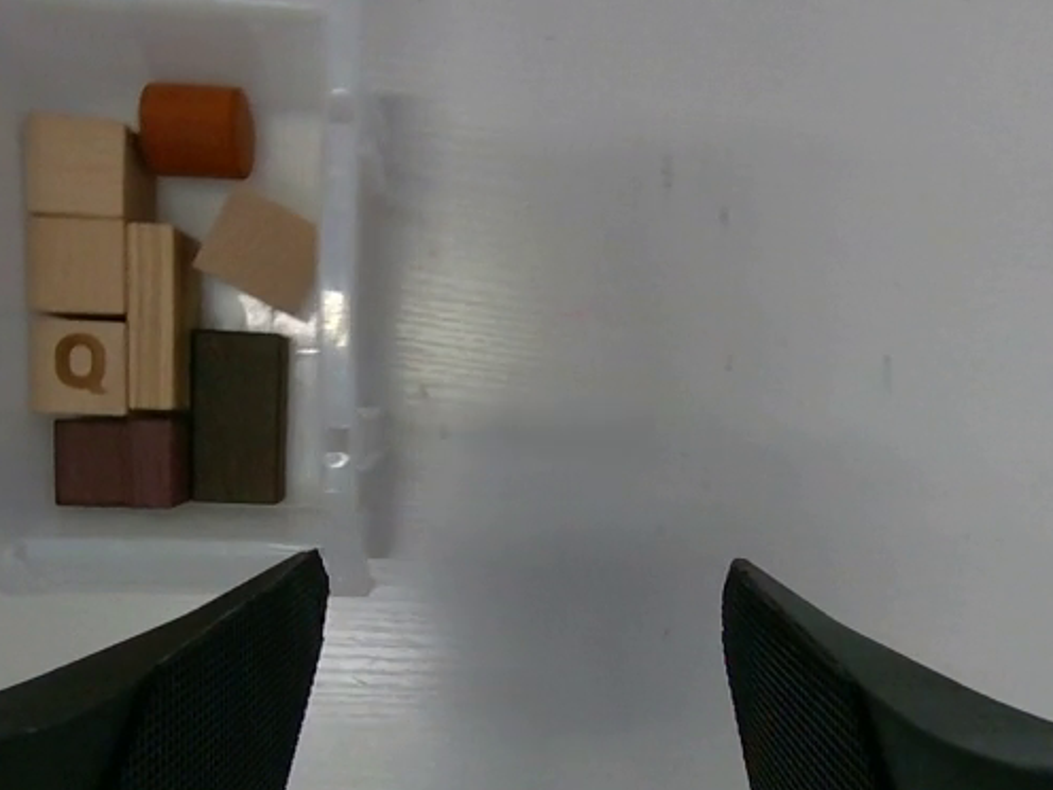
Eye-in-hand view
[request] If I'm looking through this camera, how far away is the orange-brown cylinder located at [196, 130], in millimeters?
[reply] about 263 mm
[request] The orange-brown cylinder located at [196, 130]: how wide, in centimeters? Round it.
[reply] about 4 cm
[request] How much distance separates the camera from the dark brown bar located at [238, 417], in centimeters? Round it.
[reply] about 28 cm
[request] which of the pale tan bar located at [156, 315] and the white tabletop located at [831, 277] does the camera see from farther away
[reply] the white tabletop
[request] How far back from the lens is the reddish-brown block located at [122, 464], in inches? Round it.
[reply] about 11 in
